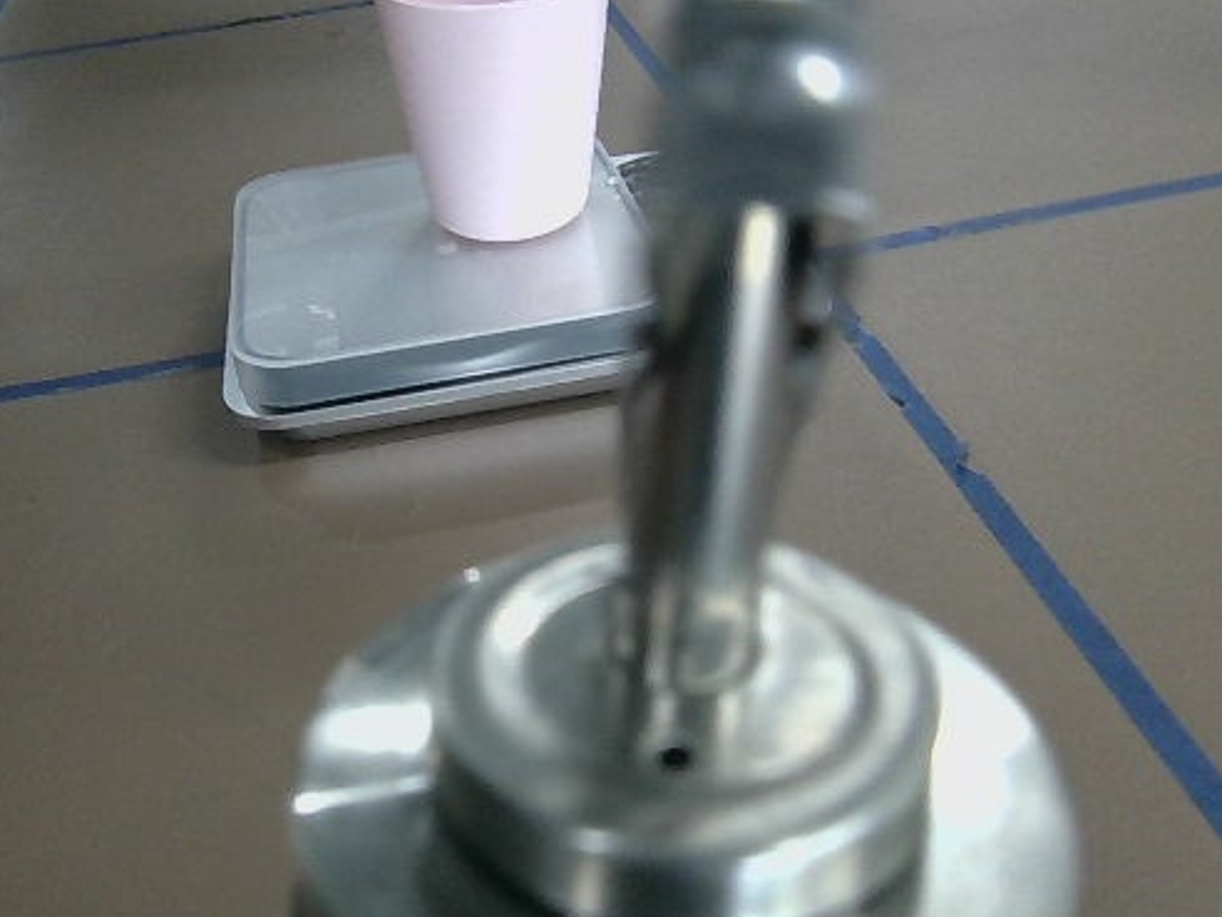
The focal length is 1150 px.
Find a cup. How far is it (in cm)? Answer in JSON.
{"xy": [490, 18], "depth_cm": 33.7}
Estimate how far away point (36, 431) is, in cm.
41.2
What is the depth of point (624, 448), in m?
0.37
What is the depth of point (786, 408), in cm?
12.8
